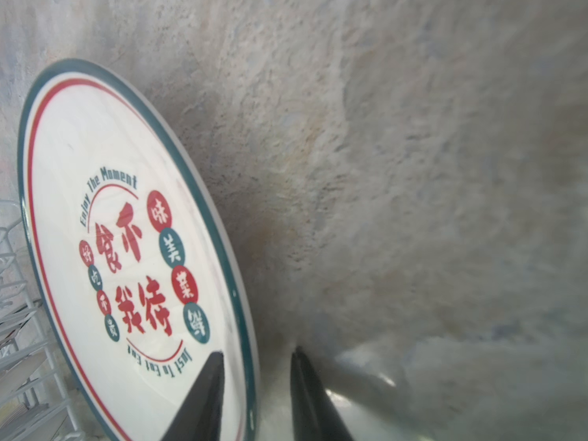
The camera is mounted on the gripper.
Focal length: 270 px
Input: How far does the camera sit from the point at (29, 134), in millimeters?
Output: ~132 millimeters.
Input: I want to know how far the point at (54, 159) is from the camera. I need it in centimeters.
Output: ~13.3 centimeters.
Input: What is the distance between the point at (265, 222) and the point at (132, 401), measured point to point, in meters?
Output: ~0.150 meters.
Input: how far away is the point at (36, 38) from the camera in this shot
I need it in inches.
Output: ~5.8 inches.
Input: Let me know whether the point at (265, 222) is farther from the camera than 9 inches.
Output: No.
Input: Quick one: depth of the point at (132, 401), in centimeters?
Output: ~15.2 centimeters.
